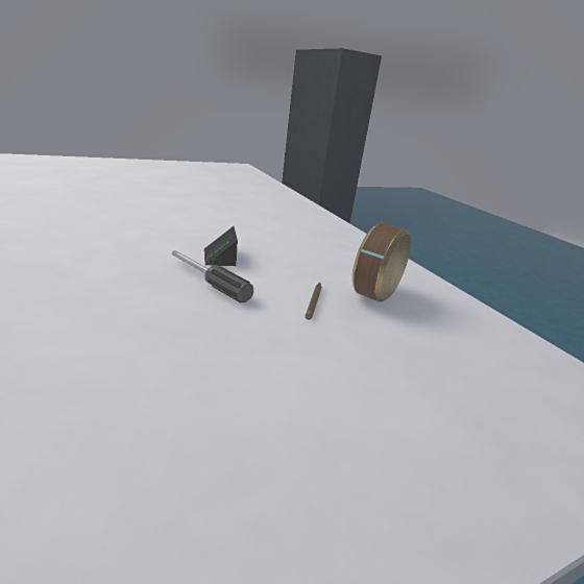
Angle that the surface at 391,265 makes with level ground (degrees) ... 89°
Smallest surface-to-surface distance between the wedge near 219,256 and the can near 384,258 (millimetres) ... 146 mm
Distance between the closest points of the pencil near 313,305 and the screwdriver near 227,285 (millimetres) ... 58 mm
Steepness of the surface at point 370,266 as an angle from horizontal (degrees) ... 79°
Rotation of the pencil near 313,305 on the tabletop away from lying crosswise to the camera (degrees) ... 79°
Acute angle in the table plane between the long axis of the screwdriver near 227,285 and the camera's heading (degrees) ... 52°
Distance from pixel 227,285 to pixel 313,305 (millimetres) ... 91 mm
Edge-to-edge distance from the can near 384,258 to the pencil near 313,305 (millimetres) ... 37 mm
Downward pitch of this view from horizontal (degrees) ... 27°
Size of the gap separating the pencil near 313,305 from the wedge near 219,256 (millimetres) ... 105 mm
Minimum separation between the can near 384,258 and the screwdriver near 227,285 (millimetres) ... 108 mm
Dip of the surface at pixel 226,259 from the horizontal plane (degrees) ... 90°
